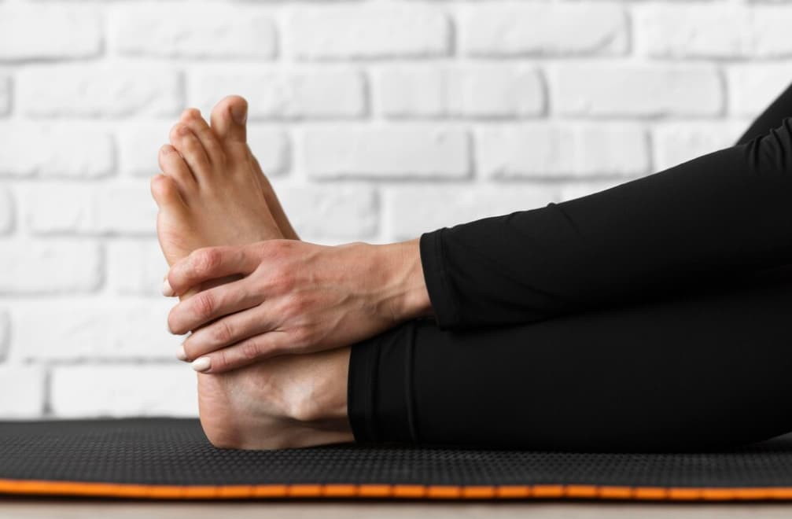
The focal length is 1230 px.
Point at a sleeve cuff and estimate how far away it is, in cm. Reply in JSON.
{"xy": [439, 281], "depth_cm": 81.5}
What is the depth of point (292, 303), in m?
0.836
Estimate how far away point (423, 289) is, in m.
0.829
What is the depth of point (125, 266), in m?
1.213
